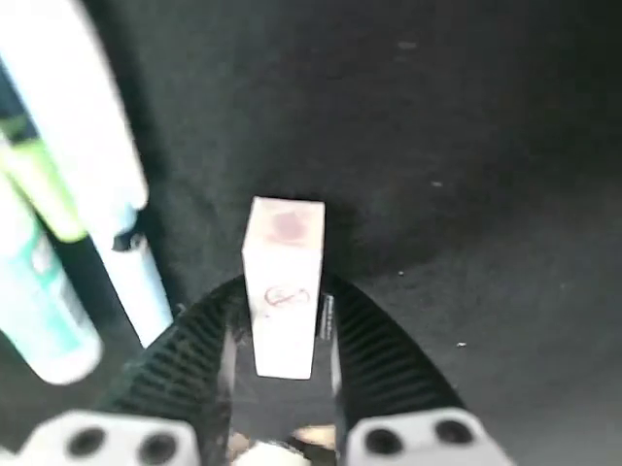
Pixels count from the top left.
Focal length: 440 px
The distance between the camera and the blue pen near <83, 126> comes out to 8.3 cm.
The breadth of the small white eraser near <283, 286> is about 1.8 cm.
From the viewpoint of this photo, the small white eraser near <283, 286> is 10.8 cm away.
